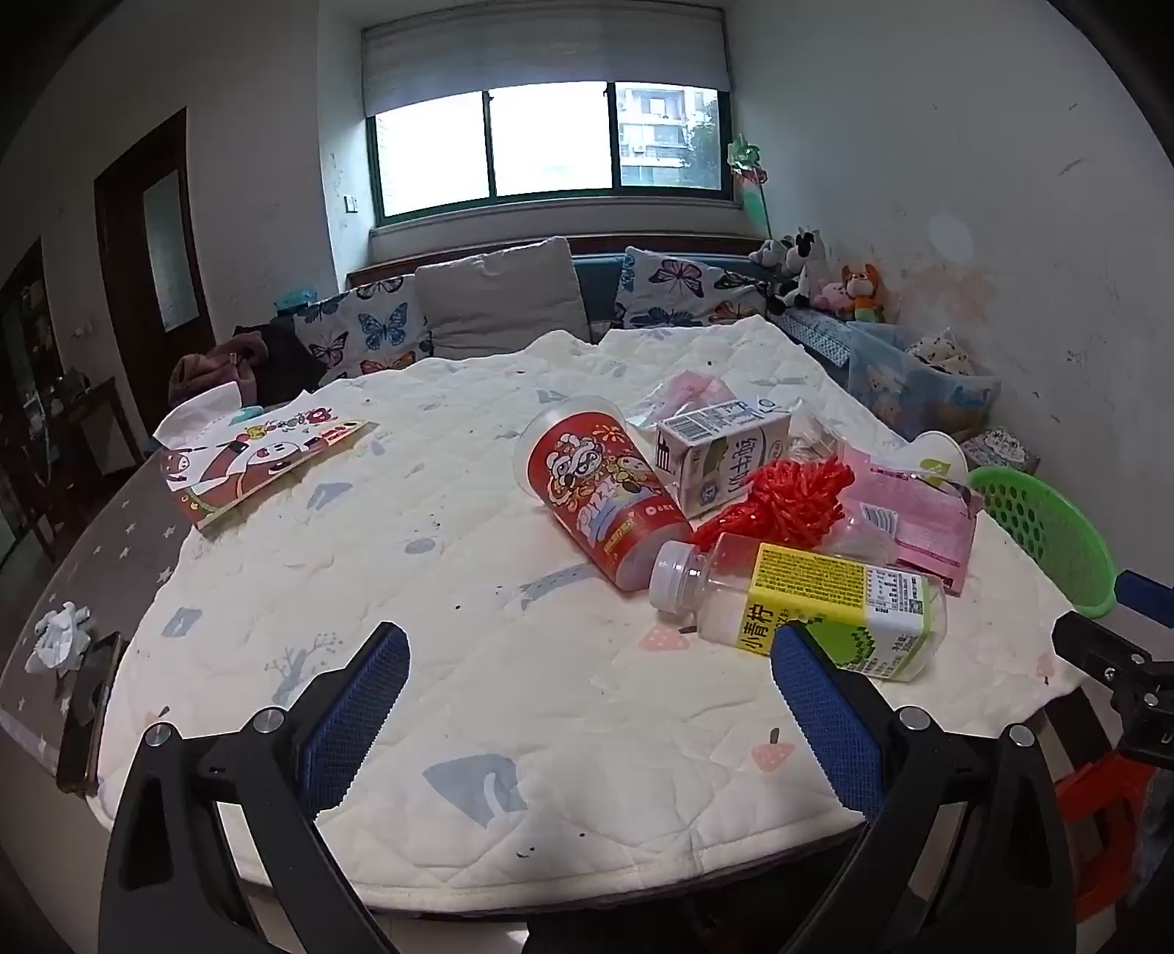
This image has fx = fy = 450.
Input: Would you say the red paper cup located at (577, 459) is wider than 0.04 m?
A) No B) Yes
Output: B
Input: Guess how far the red paper cup located at (577, 459) is from the lens.
A) 0.28 m B) 0.14 m
Output: A
